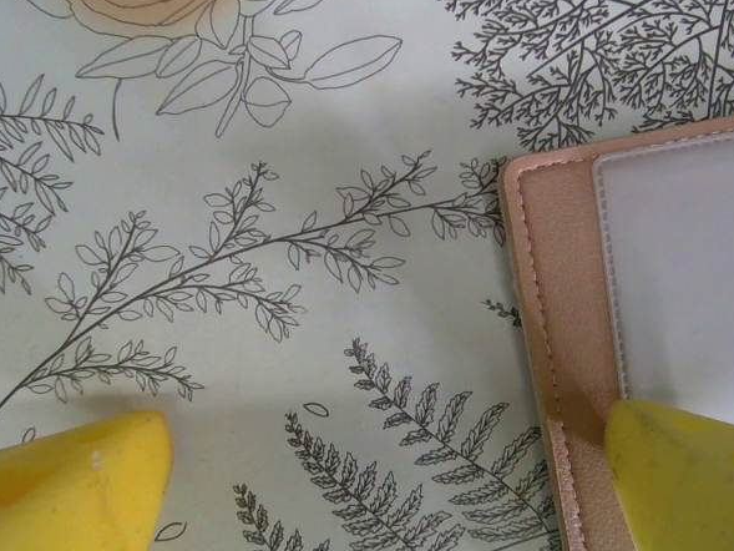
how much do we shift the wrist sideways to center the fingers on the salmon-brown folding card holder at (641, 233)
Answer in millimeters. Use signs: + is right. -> 52
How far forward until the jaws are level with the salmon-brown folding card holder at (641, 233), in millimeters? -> 21
